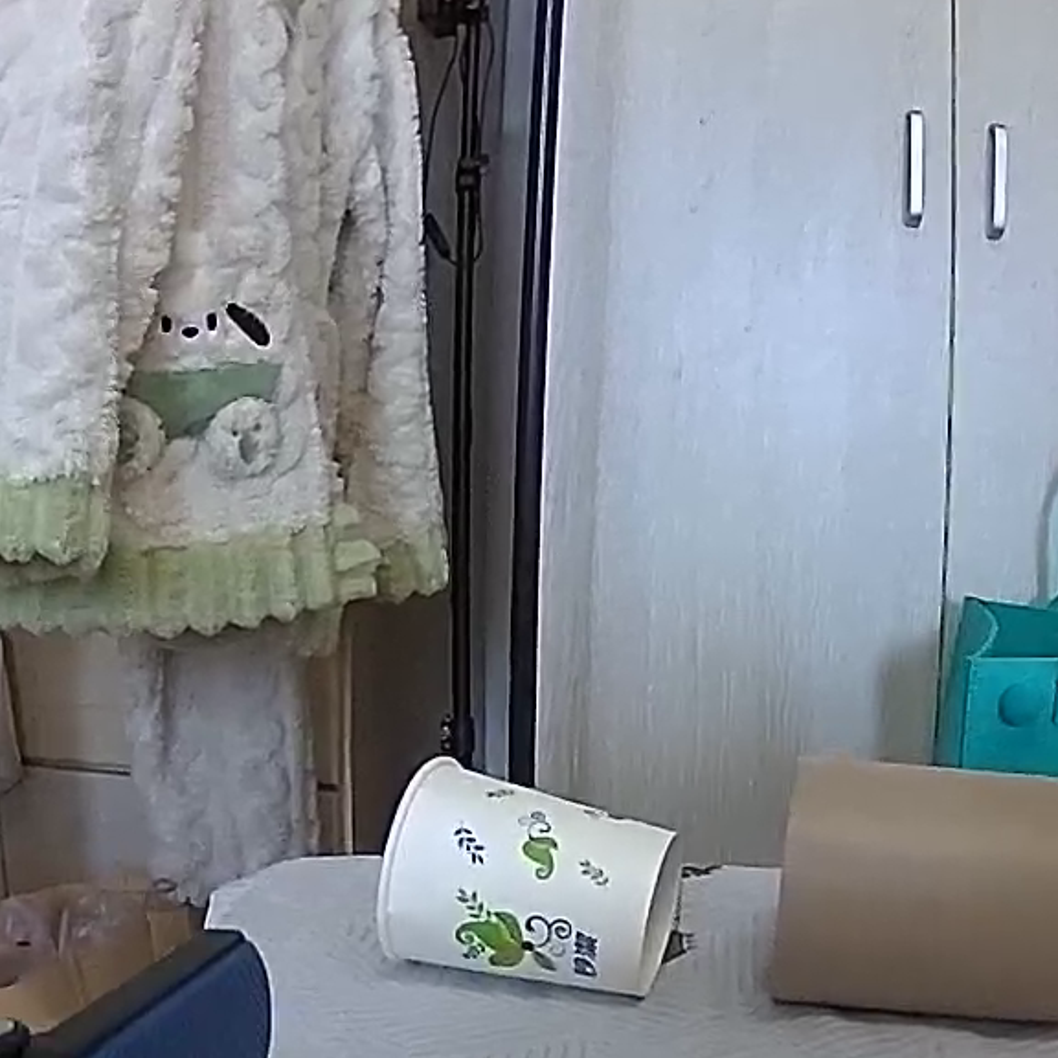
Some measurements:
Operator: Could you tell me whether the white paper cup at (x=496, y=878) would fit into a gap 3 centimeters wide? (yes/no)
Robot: No
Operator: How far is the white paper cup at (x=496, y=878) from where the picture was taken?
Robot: 39.5 centimeters
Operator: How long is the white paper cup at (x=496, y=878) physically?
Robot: 8.8 centimeters
